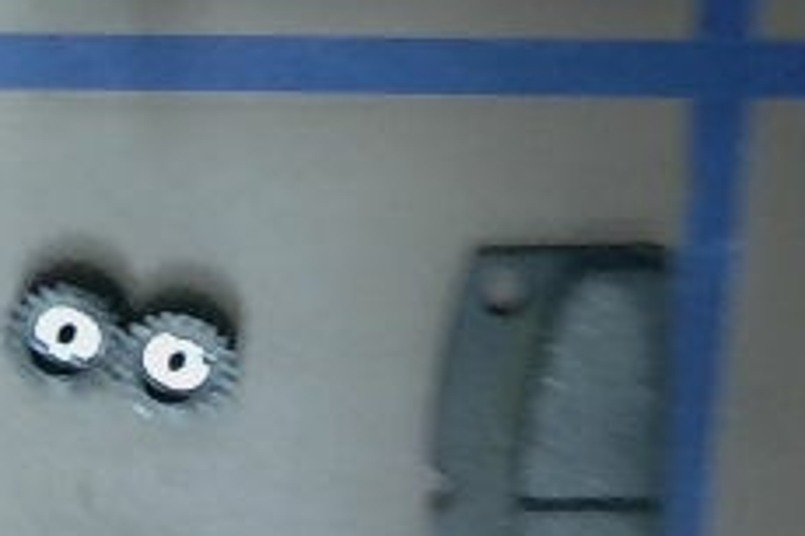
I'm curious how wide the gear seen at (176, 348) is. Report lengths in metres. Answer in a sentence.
I'd say 0.019 meters.
